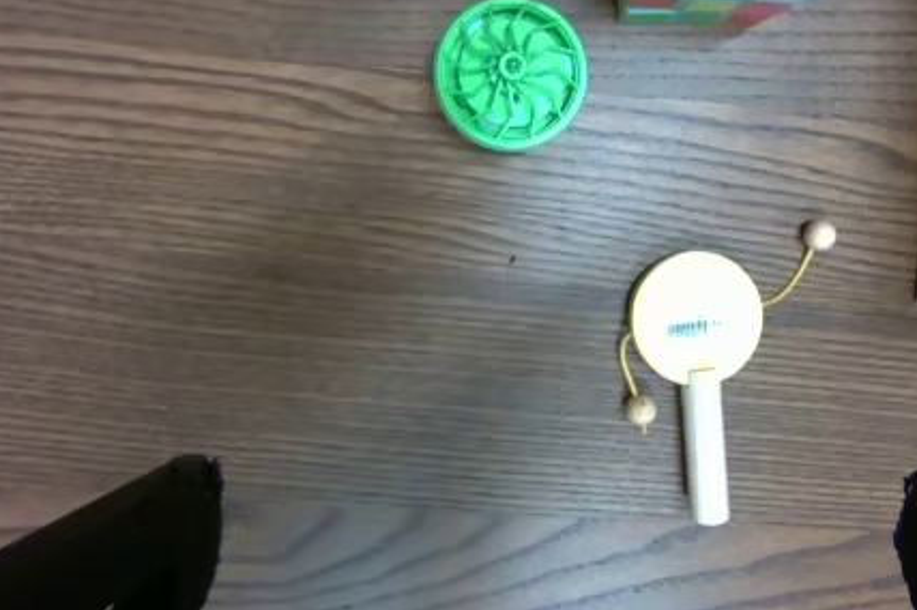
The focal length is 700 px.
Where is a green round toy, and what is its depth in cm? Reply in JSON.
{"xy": [510, 52], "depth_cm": 23.2}
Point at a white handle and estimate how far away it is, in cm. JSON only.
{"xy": [705, 456], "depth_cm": 26.1}
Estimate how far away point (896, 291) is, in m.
0.279
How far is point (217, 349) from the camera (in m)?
0.253
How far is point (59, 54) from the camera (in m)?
0.240
